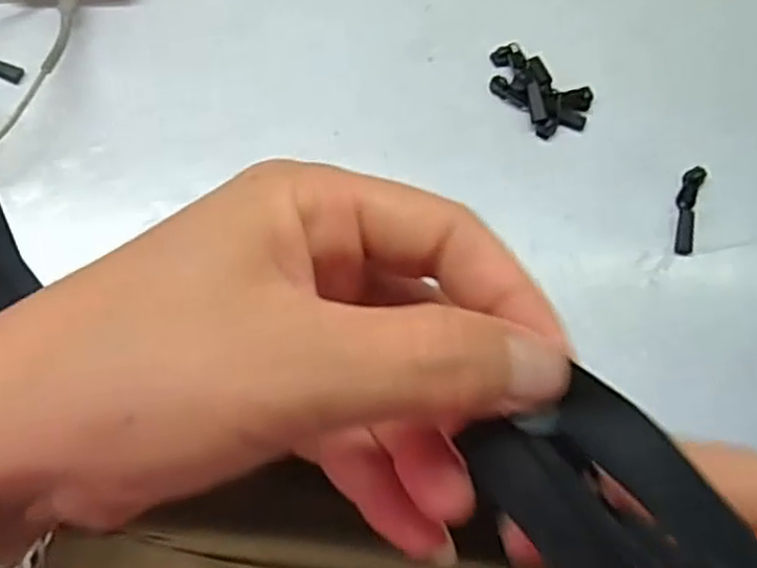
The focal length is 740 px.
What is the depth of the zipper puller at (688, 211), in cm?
42.2
